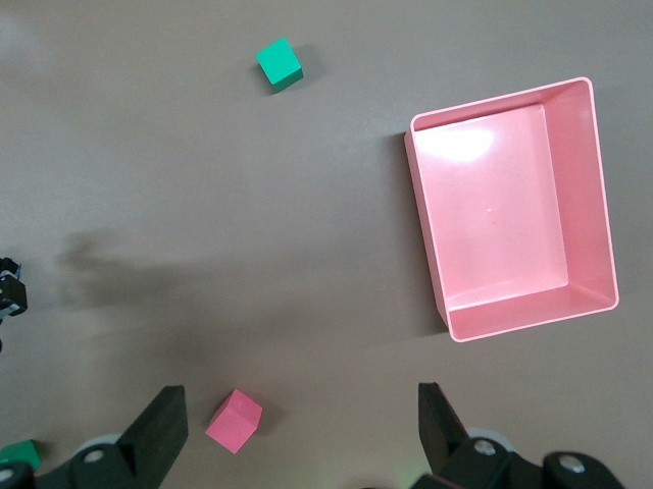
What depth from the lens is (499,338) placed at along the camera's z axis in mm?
663

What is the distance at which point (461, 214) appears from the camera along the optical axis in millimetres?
632

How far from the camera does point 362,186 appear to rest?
2.055ft

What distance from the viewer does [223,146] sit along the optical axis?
2.024 ft

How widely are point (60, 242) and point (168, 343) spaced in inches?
9.48

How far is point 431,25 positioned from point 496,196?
279 mm

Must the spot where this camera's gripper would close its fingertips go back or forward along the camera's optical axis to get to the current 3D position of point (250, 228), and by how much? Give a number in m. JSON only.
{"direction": "forward", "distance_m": 0.473}

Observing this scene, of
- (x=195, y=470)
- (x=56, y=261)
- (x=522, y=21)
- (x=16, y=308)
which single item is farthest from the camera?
(x=195, y=470)

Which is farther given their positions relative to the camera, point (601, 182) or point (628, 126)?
point (628, 126)

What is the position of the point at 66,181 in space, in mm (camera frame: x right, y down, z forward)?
(-419, -103, 625)

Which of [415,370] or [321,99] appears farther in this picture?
[415,370]

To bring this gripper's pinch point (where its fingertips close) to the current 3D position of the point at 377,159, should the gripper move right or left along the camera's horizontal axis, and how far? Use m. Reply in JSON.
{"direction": "right", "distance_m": 0.086}

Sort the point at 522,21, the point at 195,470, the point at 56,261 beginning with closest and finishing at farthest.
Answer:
the point at 522,21
the point at 56,261
the point at 195,470

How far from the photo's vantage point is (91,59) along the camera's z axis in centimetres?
59.7

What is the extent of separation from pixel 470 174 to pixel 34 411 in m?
0.845

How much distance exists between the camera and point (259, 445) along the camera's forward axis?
69.6 centimetres

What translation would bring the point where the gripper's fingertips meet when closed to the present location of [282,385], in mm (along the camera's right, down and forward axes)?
(-70, 180, 514)

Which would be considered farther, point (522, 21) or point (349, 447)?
point (349, 447)

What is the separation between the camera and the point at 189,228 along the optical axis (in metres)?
0.637

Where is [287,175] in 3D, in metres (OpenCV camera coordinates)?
(-0.066, -0.111, 0.624)

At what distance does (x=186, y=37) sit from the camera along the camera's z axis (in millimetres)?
592

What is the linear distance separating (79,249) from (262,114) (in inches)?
14.66

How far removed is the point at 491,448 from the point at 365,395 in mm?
614

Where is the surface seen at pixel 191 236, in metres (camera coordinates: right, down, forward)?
(-0.223, -0.015, 0.639)

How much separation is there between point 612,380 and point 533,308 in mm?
233

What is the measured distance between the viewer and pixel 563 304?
0.593 meters

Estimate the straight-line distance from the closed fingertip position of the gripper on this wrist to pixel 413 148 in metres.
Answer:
0.444
